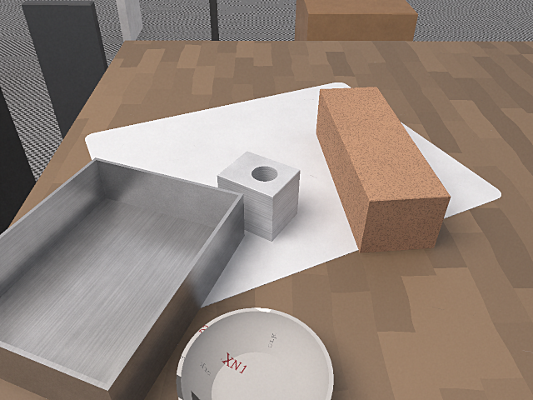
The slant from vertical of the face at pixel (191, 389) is 36 degrees.
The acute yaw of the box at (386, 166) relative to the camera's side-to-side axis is 84 degrees.
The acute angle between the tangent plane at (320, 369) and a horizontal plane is 58 degrees.
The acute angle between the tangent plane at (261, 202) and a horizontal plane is 90 degrees.
